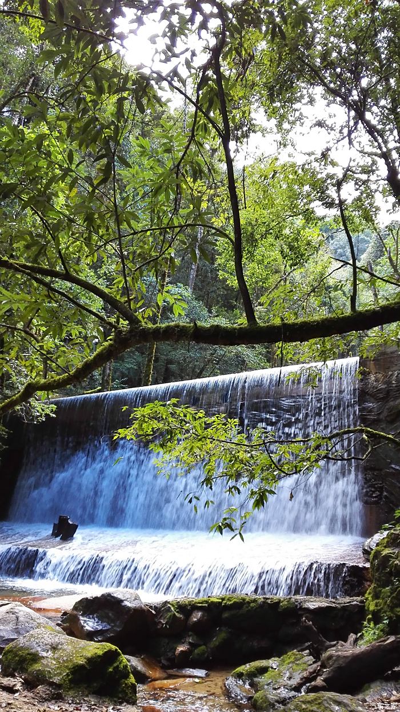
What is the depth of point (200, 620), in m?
5.867
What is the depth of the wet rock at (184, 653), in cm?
559.0
